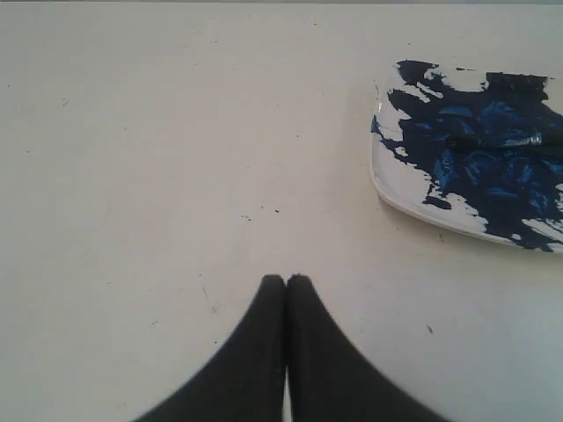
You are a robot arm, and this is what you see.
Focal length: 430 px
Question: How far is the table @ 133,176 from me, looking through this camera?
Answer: 350 mm

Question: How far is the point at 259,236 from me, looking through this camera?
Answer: 303 mm

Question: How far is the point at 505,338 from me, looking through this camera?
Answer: 248 mm

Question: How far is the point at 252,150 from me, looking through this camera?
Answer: 376 mm

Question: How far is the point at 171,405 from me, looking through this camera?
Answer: 62 mm

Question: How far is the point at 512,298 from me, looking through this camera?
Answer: 267 mm

